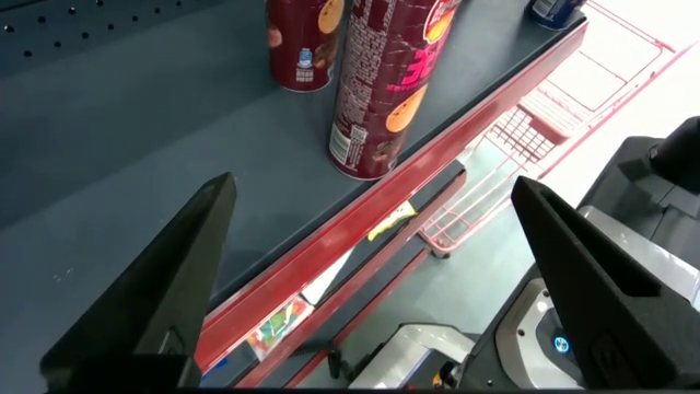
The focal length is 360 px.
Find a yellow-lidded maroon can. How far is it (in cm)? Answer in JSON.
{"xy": [397, 27], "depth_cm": 19.9}
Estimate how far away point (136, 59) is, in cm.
35.9
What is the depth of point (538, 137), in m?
0.767
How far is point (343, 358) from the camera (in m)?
1.137
